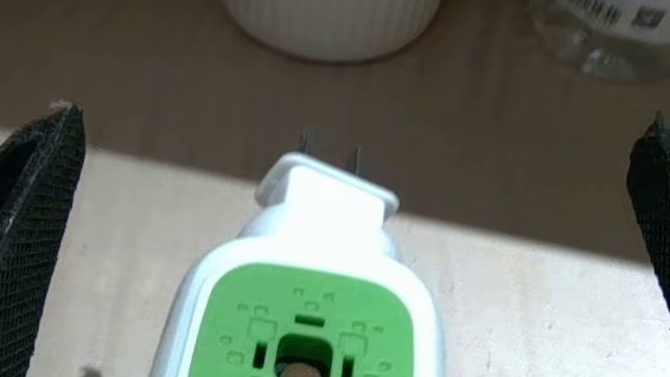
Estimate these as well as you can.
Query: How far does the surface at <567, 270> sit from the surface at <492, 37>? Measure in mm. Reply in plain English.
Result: In the real scene, the surface at <492, 37> and the surface at <567, 270> are separated by 107 mm, point to point.
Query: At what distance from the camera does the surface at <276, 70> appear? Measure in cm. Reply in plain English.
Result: The distance between the lens and the surface at <276, 70> is 28.2 cm.
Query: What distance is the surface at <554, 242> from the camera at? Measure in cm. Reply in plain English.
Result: The estimated depth of the surface at <554, 242> from the camera is 25.0 cm.
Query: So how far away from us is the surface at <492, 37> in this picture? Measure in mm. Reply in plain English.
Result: The surface at <492, 37> lies at roughly 308 mm from the camera.
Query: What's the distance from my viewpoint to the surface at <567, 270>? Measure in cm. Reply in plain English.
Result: The distance between the lens and the surface at <567, 270> is 24.4 cm.
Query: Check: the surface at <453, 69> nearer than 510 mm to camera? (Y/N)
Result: Y
